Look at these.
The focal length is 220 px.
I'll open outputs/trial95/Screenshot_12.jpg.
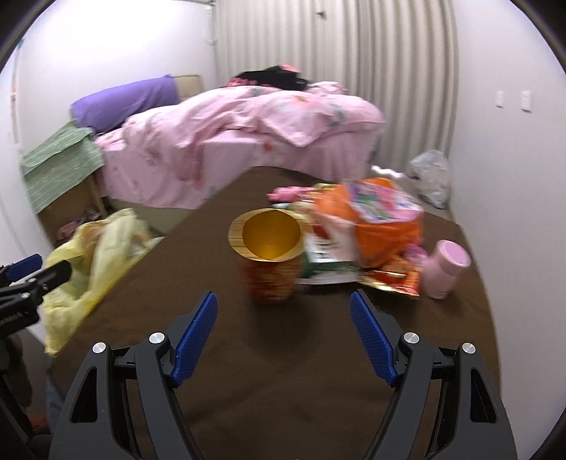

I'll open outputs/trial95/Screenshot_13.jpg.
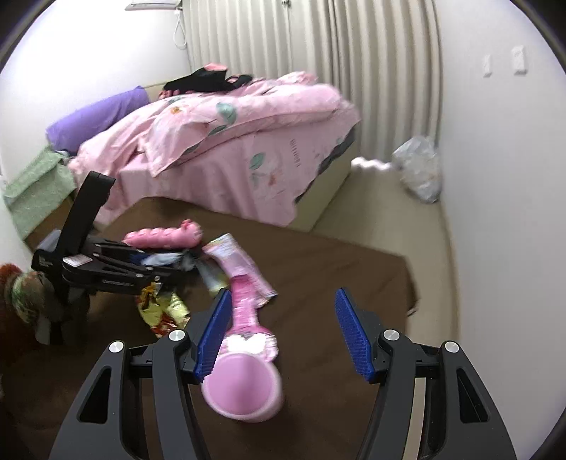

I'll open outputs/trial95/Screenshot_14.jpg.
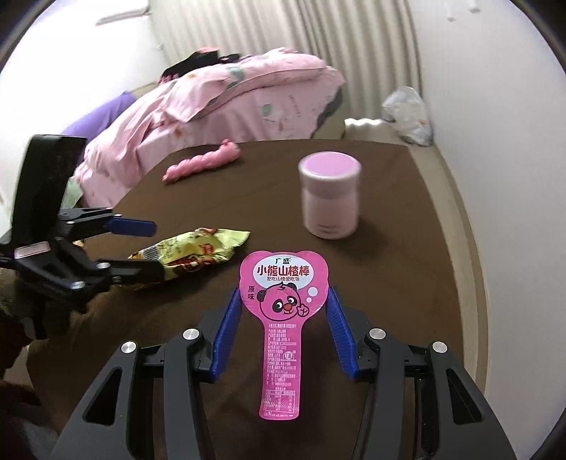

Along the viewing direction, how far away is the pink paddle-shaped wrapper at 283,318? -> roughly 10.8 cm
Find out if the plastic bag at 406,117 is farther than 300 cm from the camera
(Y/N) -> N
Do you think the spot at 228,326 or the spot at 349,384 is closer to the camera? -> the spot at 228,326
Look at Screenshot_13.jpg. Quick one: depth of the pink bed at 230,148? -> roughly 41.8 cm
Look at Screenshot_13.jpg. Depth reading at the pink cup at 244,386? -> roughly 11.3 cm
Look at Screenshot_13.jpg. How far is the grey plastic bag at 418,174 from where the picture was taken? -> roughly 125.0 cm
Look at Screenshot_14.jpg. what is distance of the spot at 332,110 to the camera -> roughly 112.4 cm
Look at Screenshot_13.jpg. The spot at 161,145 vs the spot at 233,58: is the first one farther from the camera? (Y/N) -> N
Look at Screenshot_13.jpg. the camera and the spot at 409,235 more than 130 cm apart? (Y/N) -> N
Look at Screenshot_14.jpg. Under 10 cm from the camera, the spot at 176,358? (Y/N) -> Y
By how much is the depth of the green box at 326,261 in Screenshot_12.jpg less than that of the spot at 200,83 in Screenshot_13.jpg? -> 35.6 cm
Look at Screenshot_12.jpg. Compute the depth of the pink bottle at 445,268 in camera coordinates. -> roughly 21.8 cm
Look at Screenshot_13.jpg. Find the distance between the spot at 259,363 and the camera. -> roughly 12.5 cm
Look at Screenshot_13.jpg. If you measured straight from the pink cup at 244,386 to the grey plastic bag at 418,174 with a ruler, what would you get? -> roughly 157.4 cm
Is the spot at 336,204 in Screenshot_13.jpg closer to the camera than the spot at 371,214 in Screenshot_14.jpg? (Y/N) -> N
